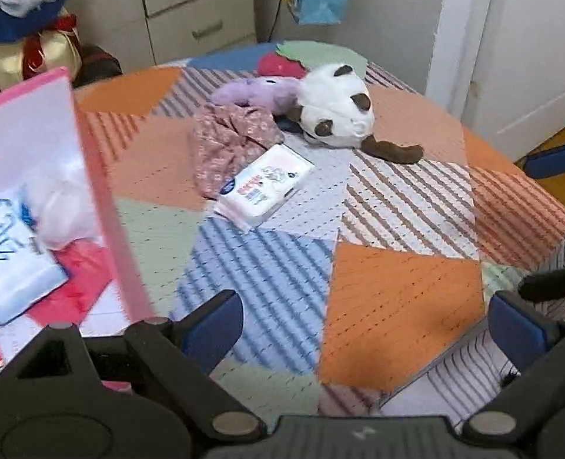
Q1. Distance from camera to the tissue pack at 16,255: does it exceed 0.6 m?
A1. No.

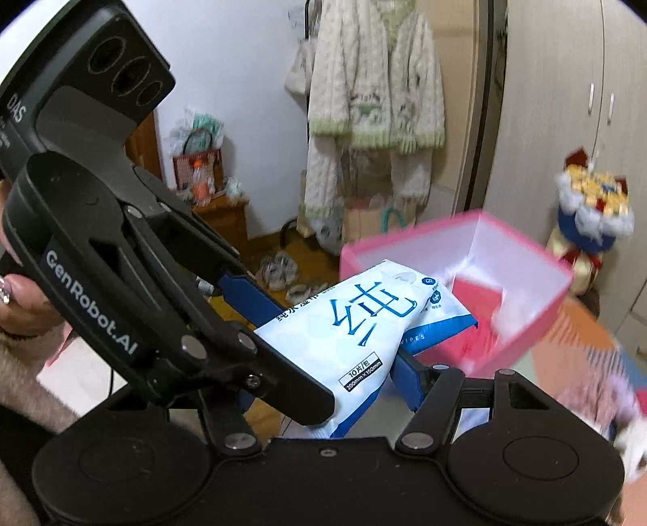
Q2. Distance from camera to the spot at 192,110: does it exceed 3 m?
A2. No.

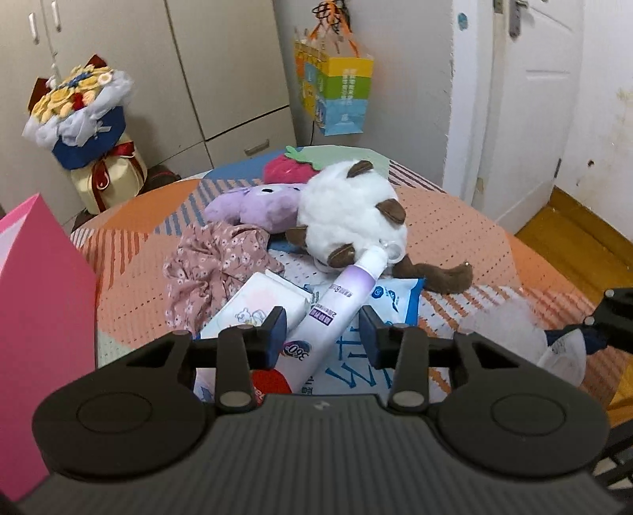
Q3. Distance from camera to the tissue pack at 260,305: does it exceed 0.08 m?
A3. Yes.

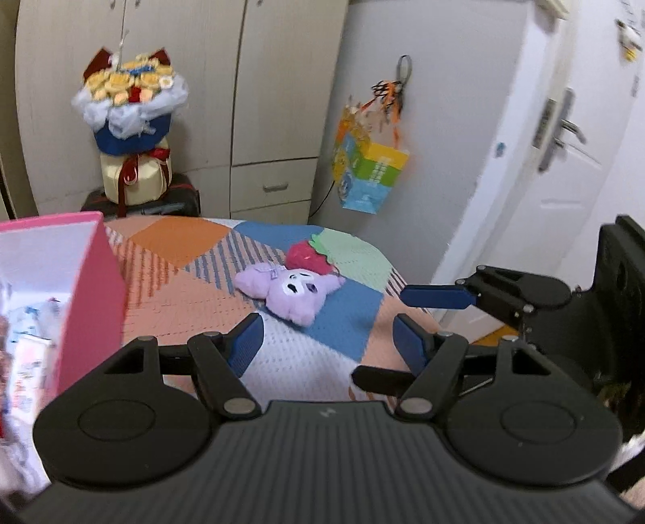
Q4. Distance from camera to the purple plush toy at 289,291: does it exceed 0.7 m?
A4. No.

